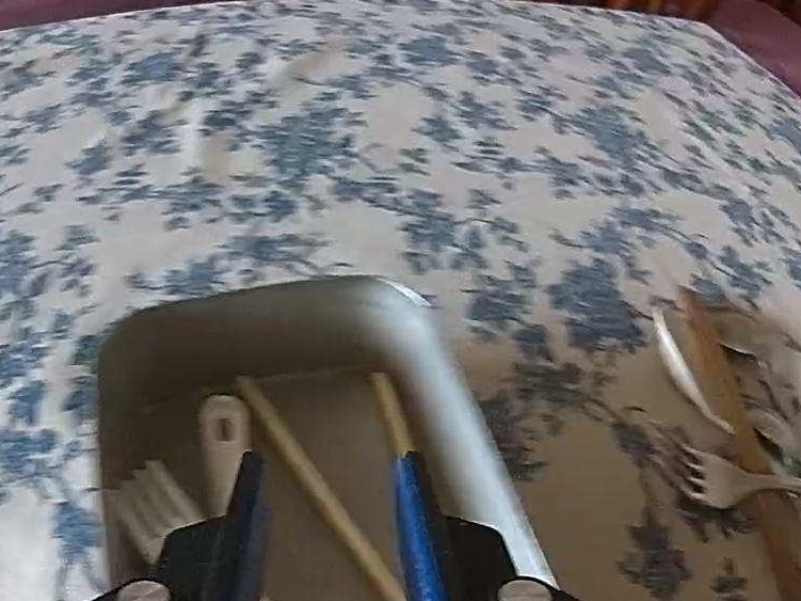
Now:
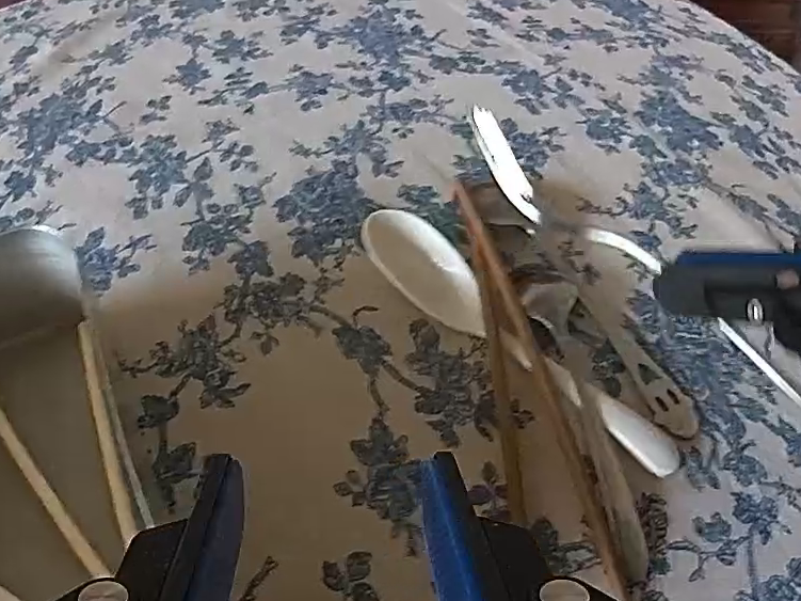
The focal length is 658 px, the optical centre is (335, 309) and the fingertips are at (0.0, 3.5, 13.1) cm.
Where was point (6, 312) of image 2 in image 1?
[312, 350]
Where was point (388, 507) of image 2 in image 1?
[658, 587]
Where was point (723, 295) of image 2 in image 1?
out of view
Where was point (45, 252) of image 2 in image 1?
[384, 305]
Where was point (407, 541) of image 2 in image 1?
out of view
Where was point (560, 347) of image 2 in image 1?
[784, 464]
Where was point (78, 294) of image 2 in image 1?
[392, 348]
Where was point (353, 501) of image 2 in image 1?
[632, 579]
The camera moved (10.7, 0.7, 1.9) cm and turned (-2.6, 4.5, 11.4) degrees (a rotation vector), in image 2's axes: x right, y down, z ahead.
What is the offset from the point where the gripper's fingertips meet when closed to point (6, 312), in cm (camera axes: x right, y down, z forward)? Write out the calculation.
In image 1: (312, 350)
Lens distortion: too large to triangulate
Depth ≈ 24.9 cm
Right of the camera ≈ -13.6 cm
Down from the camera ≈ 0.1 cm
From the fingertips = (right, down, depth) − fingertips = (-13.6, 0.1, 24.9) − (0.0, 3.5, 13.1) = (-13.6, -3.4, 11.8) cm
Between the fingers? no
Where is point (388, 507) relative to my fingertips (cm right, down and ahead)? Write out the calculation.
In image 1: (658, 587)
Lens distortion: too large to triangulate
Depth ≈ 21.0 cm
Right of the camera ≈ 1.8 cm
Down from the camera ≈ 6.5 cm
From the fingertips = (right, down, depth) − fingertips = (1.8, 6.5, 21.0) − (0.0, 3.5, 13.1) = (1.8, 3.0, 7.9) cm
Between the fingers? no
